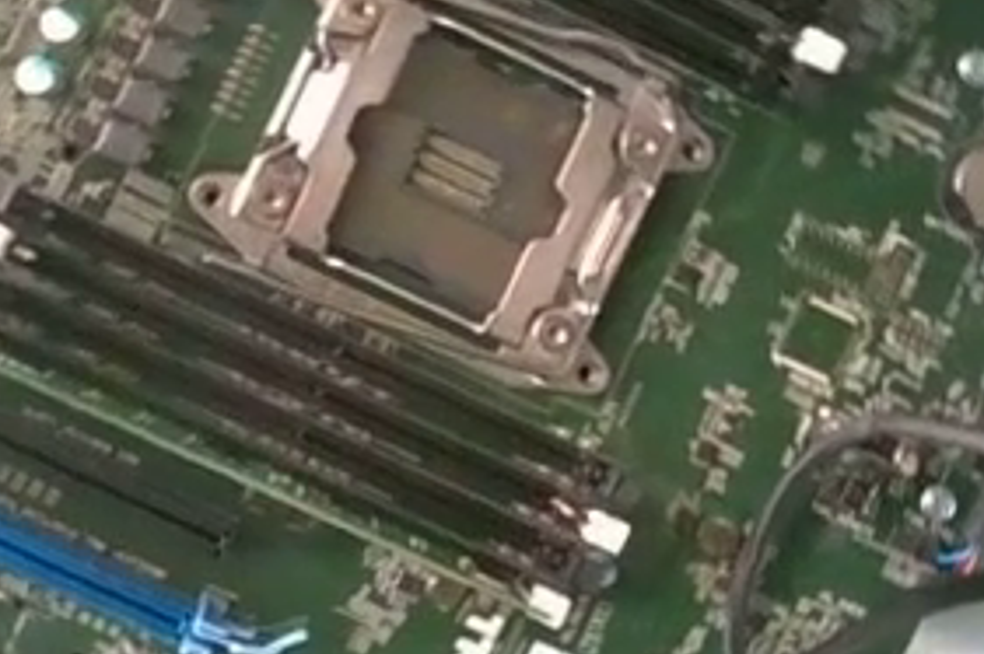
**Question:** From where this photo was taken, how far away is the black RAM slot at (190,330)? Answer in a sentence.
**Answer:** That's 0.308 metres.

